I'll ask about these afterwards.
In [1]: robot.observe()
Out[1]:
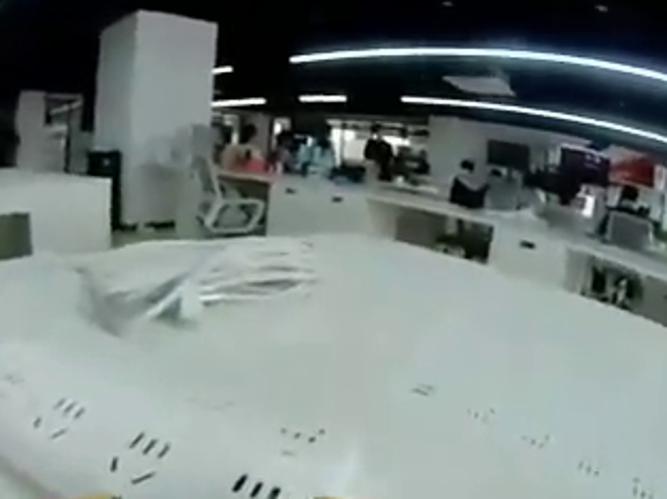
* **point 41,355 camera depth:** 18.9 cm
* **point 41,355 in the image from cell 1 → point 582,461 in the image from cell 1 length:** 31.9 cm
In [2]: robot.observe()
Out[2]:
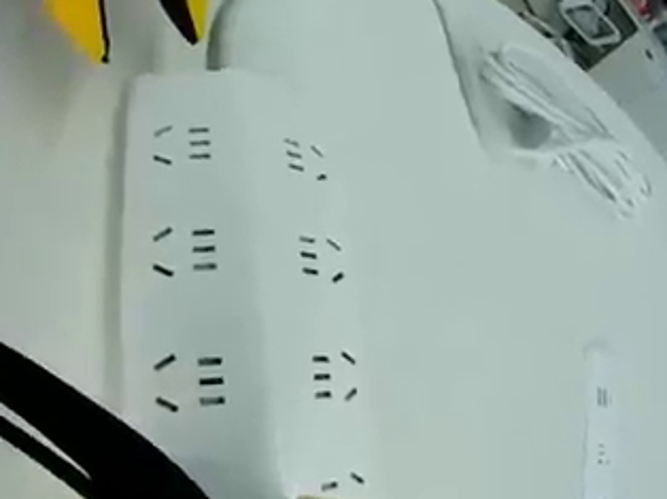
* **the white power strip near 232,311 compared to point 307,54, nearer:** the white power strip near 232,311
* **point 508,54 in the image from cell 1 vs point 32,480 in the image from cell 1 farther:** point 508,54 in the image from cell 1
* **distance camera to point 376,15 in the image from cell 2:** 32.8 cm
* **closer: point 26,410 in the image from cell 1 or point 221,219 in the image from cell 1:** point 26,410 in the image from cell 1
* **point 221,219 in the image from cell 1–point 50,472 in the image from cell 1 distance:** 305.9 cm
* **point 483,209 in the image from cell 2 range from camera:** 28.8 cm
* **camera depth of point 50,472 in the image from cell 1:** 13.5 cm
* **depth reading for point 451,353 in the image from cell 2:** 22.8 cm
